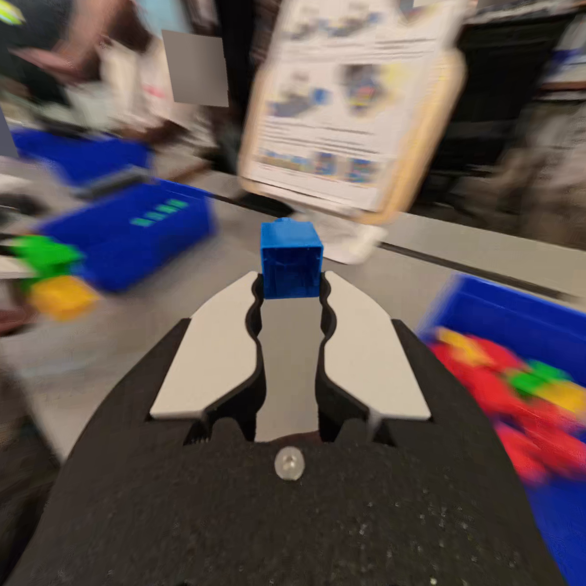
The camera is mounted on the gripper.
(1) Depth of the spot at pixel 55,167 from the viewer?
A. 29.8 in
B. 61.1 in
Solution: A.
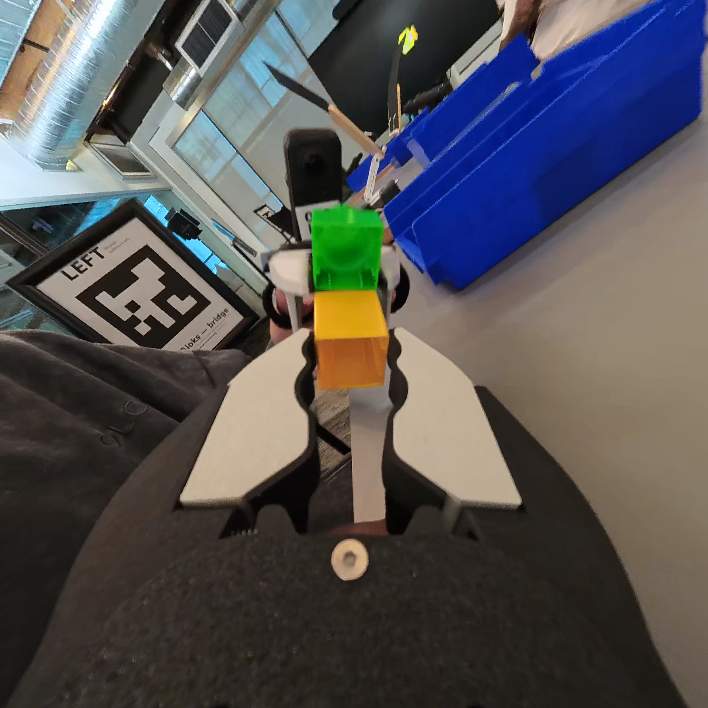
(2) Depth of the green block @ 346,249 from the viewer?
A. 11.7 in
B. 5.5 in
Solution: B.
